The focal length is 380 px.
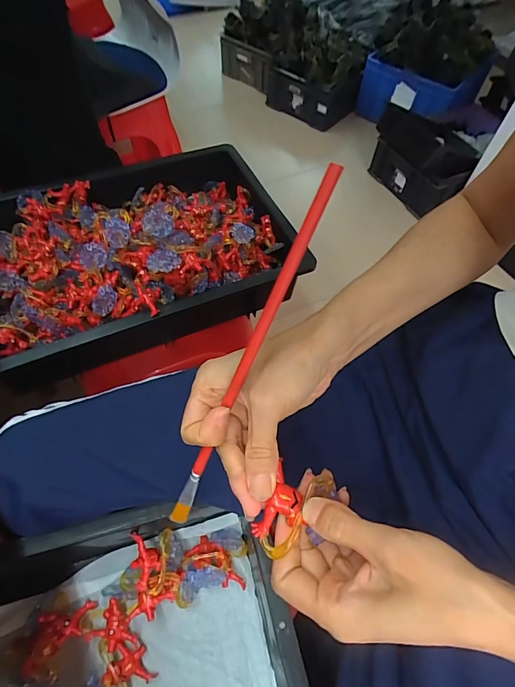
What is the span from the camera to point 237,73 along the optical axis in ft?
6.94

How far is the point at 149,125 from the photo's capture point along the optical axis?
3.253 ft

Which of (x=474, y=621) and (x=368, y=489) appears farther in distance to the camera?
(x=368, y=489)

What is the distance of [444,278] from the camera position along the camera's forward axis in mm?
319

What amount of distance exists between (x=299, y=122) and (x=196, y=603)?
78.70 inches

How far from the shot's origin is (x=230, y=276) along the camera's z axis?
525 millimetres

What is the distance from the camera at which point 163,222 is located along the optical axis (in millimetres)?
466

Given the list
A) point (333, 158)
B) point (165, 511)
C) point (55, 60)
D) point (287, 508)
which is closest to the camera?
point (287, 508)

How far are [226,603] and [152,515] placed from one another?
13.3cm

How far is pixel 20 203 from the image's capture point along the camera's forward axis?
1.907 feet

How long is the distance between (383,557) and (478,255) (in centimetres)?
26.0

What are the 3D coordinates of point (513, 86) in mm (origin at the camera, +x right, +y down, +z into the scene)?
(1175, -1180, 1746)

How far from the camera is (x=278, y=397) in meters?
0.23

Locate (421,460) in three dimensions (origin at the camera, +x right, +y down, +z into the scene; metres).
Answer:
(0.147, 0.105, 0.341)

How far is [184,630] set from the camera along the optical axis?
37.7 centimetres

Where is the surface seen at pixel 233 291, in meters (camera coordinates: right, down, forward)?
(-0.031, -0.068, 0.496)

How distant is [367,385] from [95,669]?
1.227 feet

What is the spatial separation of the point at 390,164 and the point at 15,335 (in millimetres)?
1473

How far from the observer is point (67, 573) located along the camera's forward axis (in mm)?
394

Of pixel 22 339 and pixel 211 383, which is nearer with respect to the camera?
pixel 211 383

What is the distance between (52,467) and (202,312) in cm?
26.5

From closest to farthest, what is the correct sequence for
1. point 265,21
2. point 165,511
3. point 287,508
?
point 287,508, point 165,511, point 265,21
